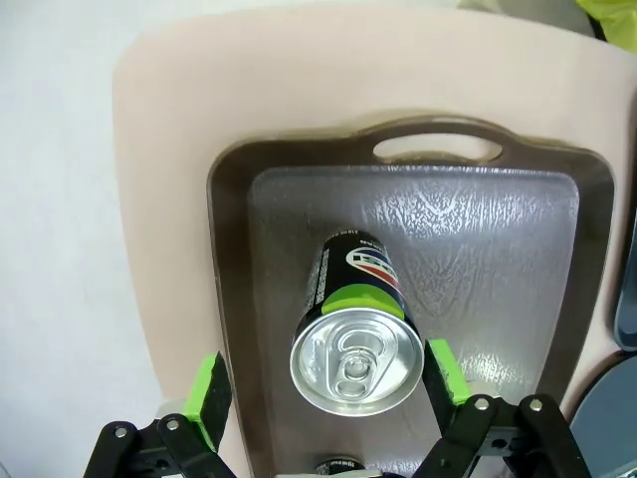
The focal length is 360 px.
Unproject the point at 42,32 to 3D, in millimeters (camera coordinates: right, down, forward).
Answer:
(-238, -182, 204)

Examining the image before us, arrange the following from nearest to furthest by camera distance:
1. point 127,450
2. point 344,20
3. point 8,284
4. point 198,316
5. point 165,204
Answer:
point 127,450 < point 344,20 < point 165,204 < point 198,316 < point 8,284

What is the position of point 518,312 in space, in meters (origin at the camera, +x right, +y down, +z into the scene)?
(0.158, 0.054, 0.252)

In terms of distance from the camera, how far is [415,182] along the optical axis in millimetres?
228

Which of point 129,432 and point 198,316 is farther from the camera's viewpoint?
point 198,316

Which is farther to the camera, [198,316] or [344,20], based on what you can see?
[198,316]

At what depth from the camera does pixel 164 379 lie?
0.285 meters

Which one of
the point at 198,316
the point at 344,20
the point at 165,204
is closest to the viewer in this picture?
the point at 344,20

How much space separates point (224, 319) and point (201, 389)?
12.6 cm

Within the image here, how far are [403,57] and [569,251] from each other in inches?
7.62

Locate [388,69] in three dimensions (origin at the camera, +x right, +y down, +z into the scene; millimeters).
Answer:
(45, -111, 210)

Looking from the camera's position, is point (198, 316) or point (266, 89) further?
point (198, 316)

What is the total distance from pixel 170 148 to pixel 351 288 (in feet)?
0.546

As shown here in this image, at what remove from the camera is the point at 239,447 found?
306 millimetres

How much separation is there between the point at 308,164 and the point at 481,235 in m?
0.129

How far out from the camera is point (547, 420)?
0.257 feet

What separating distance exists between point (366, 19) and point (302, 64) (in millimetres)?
53

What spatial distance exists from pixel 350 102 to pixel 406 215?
83 millimetres

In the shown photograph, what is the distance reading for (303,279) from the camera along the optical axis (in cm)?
24.9

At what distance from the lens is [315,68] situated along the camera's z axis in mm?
212

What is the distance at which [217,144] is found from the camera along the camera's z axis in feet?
0.748

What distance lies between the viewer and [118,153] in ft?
0.757

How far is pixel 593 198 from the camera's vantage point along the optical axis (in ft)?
0.704
